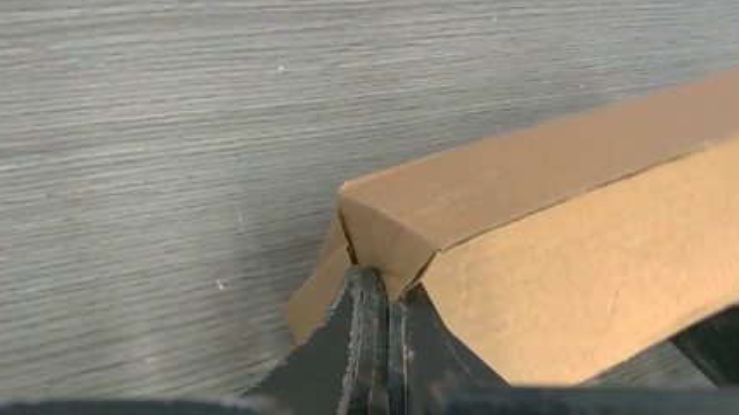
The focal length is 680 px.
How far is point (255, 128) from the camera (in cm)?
24.8
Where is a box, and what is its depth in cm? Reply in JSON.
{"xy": [566, 241], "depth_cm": 16.7}
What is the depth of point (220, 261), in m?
0.232
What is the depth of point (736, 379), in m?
0.230
